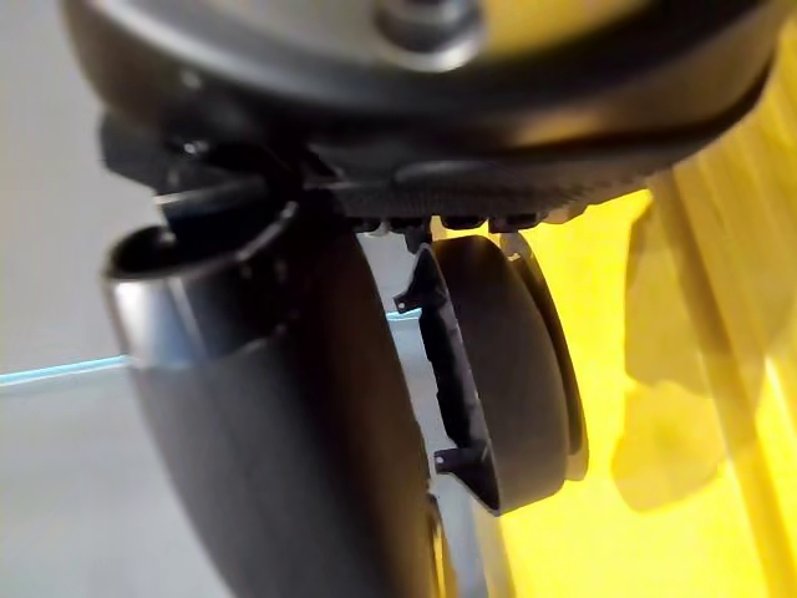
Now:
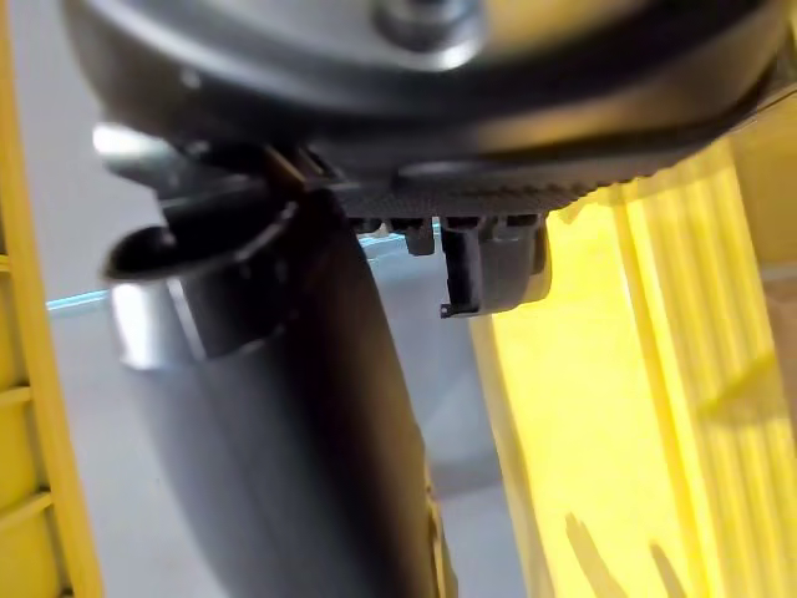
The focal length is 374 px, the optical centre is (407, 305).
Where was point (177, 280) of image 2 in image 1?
on the gripper
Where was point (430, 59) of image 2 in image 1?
moved
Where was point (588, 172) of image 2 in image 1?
on the gripper
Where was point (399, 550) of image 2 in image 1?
on the gripper
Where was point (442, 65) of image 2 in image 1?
moved
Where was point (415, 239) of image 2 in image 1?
on the gripper
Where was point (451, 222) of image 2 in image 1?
on the gripper
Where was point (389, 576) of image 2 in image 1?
on the gripper
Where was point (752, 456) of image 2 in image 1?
out of view
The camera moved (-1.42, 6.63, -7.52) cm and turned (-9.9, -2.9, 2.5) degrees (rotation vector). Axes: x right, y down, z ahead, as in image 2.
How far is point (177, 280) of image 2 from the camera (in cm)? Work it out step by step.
Match in image 1: it moves with the camera, so can't triangulate
Estimated depth ≈ 4.3 cm
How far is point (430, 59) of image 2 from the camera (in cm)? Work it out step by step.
Match in image 1: it moved, so can't triangulate
Estimated depth ≈ 4.9 cm
